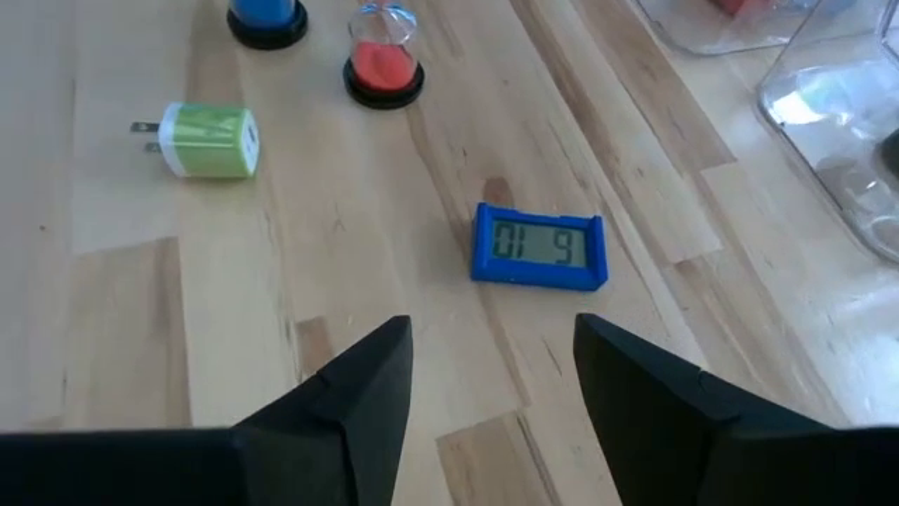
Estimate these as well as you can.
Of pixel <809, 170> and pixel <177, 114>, pixel <177, 114> is higher.
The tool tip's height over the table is 9.3 cm.
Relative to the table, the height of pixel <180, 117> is 3.0 cm.
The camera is 19.7 cm above the table.
